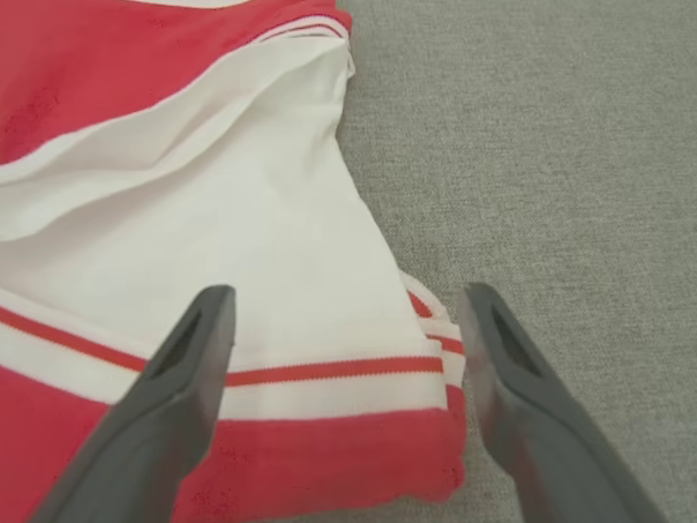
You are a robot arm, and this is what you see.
### So which is further, pixel (218, 326) or pixel (394, 81)?
Pixel (394, 81)

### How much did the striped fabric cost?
Can't tell from the photo.

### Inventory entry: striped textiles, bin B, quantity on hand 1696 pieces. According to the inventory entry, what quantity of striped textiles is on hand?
The entry lists 1696 pieces on hand.

### What depth does the camera see the garment near (111, 45) at in cm?
Roughly 22.5 centimetres

### which one is more distant pixel (489, 120) or pixel (562, 330)
Pixel (489, 120)

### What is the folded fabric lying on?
The folded fabric is lying on a gray, textured surface.

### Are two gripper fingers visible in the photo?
Yes, two are visible.

